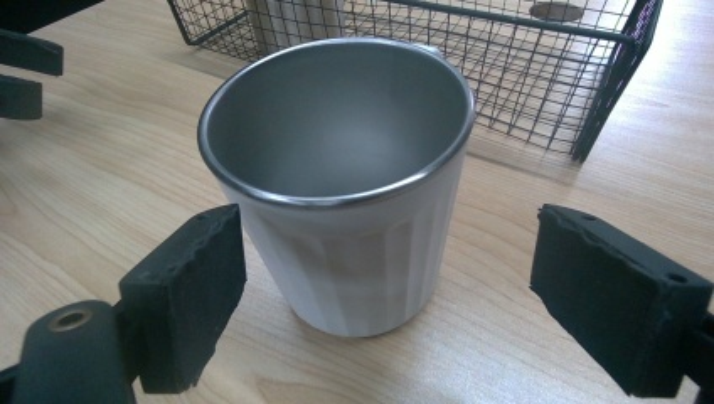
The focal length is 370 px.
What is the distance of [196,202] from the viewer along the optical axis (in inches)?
9.17

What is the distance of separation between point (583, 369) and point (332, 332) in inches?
4.22

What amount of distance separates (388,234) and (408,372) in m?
0.09

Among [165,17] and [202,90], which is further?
[165,17]

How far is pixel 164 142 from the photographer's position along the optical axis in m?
0.28

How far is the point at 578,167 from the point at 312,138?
6.69 inches

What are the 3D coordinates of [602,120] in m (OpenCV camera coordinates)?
(0.134, -0.044, 0.199)

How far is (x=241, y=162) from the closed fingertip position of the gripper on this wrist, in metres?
0.06

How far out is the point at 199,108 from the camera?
0.30m

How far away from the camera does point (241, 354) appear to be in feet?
0.55

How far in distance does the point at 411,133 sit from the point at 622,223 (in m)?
0.14

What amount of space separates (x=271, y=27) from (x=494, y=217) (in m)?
0.24

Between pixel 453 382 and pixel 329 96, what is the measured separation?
0.431 feet

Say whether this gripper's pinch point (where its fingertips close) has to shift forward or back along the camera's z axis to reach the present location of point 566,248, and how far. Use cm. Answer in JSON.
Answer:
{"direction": "back", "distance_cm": 3.6}

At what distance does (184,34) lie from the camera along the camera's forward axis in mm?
361

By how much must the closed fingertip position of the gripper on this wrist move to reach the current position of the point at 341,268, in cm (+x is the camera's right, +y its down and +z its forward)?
(-1.4, 1.4, 0.1)

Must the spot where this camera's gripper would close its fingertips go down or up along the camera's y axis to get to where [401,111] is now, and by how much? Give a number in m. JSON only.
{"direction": "up", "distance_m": 0.043}

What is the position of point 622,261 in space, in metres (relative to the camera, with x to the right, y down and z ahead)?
(0.046, 0.010, 0.063)

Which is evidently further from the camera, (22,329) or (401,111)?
(22,329)

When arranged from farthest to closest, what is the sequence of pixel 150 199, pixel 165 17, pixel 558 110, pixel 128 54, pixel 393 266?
pixel 165 17 → pixel 128 54 → pixel 558 110 → pixel 150 199 → pixel 393 266

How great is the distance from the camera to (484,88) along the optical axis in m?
0.29

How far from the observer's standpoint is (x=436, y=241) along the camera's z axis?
12.7 centimetres

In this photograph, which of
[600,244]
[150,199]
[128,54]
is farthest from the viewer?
[128,54]

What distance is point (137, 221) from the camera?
0.23m

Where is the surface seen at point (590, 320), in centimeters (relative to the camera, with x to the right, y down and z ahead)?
(4.6, 2.3, 7.1)

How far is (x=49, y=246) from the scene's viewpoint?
219 mm

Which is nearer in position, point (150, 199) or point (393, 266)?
point (393, 266)
